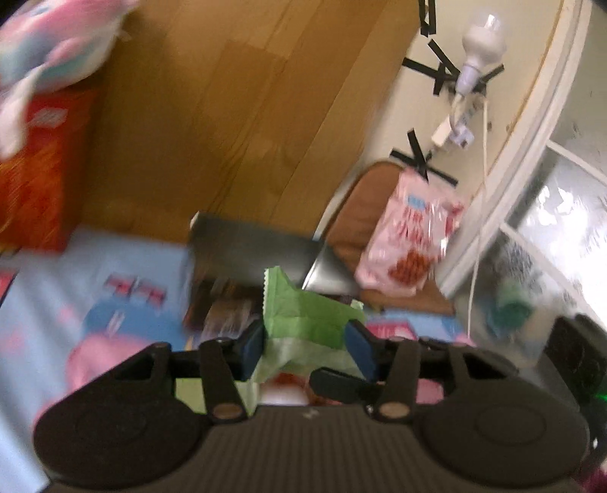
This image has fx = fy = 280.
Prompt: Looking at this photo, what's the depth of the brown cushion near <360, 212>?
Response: About 52.2 centimeters

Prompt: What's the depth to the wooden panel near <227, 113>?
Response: About 33.8 centimeters

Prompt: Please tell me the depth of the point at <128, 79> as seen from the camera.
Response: About 25.5 centimeters

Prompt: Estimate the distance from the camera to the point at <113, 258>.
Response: About 29.7 centimeters

